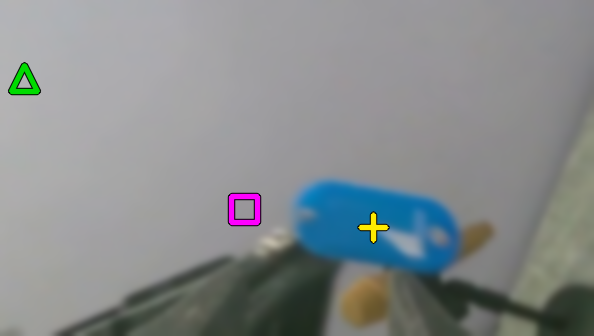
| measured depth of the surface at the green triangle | 77.2 centimetres. |
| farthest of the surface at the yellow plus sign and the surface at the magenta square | The surface at the magenta square. |
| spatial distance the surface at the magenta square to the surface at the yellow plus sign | 67.8 centimetres. |
